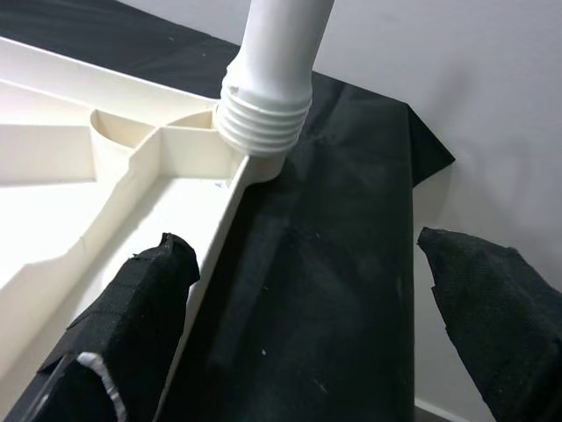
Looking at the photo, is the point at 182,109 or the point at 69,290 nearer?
the point at 69,290

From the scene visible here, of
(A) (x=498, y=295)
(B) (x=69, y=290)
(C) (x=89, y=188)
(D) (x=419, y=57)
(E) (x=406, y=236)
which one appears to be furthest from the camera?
(D) (x=419, y=57)

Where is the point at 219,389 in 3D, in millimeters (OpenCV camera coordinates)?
(-24, 69, 139)

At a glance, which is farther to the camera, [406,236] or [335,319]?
[406,236]

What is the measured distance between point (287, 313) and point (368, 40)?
406 millimetres

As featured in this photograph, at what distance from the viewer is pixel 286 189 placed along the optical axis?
26.0 centimetres

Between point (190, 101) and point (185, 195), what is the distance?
0.079 meters

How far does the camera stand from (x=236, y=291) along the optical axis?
7.06 inches

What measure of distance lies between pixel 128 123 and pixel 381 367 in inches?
7.52

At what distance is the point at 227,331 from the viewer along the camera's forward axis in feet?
0.525

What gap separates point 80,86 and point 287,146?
0.515 feet

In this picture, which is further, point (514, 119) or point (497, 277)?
point (514, 119)

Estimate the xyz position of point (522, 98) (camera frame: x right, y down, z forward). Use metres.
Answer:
(0.298, -0.139, 0.442)

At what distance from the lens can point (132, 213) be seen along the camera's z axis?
0.198 metres

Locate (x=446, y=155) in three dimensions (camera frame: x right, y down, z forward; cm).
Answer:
(22.9, -7.8, 50.1)

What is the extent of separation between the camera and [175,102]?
10.12 inches

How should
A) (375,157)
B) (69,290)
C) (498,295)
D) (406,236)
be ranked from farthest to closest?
(375,157)
(406,236)
(69,290)
(498,295)

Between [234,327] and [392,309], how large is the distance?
0.292 feet

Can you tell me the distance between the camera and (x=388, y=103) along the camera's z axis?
48.4cm

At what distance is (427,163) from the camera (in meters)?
0.514

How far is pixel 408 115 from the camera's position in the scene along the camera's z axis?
488 millimetres

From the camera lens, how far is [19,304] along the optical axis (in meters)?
0.122

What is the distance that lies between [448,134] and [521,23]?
0.144 m
